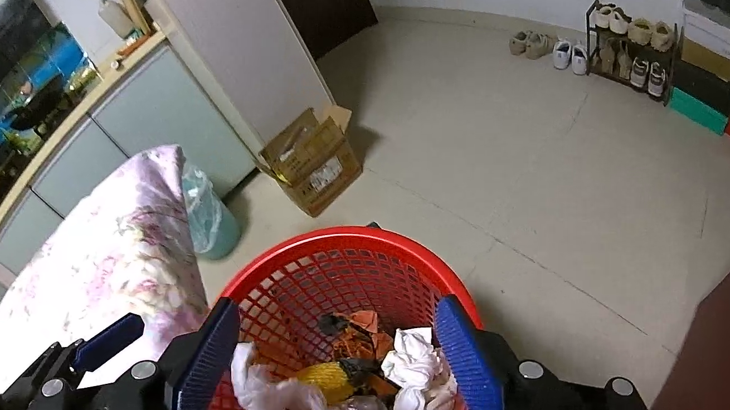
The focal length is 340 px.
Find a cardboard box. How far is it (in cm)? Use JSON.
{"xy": [311, 161], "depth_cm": 109.9}
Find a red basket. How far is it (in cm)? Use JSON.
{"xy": [333, 269], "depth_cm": 27.4}
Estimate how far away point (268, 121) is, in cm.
112.3
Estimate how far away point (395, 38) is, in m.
1.85
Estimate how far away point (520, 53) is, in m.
1.31
